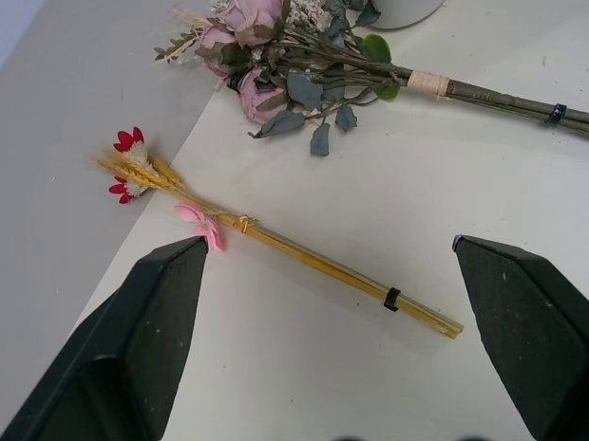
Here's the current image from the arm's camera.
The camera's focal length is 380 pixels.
Input: slim bouquet visible?
Output: Yes.
Input: Give me the depth of the spot at (314, 409). Answer in centimetres.
Output: 21.9 cm.
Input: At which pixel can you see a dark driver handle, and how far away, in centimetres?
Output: Not in view.
Input: depth check: the spot at (230, 137) vs the spot at (253, 310), which is farther
Output: The spot at (230, 137).
